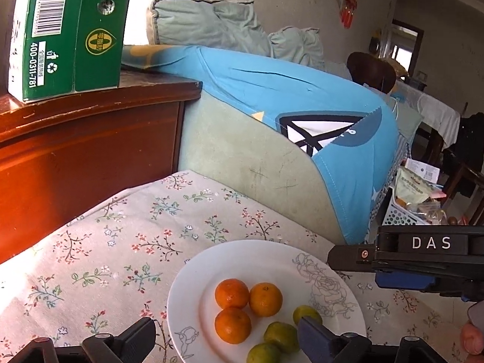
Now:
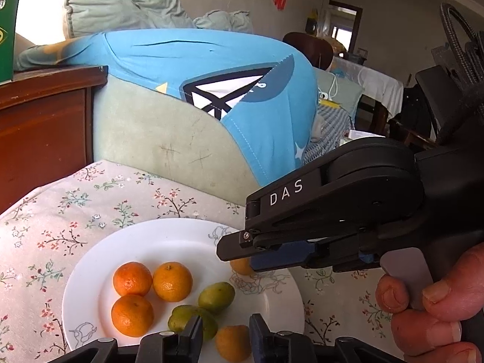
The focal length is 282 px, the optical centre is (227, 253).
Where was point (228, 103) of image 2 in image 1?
[320, 142]
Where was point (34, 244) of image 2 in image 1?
[128, 245]
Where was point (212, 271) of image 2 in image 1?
[294, 292]
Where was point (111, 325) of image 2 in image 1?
[212, 332]
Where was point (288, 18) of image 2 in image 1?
[353, 36]
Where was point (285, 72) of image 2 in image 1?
[374, 123]
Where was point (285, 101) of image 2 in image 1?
[370, 150]
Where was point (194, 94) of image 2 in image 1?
[289, 128]
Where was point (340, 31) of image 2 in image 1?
[400, 50]
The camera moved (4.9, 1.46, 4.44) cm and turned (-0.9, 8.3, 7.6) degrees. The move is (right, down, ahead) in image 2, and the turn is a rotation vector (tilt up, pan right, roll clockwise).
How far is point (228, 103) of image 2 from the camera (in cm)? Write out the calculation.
Same point in image 1: (320, 142)
Lens distortion: too large to triangulate
Estimated depth: about 28.9 cm
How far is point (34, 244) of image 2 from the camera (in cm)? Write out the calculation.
Same point in image 1: (128, 245)
Lens distortion: too large to triangulate
Estimated depth: about 25.6 cm
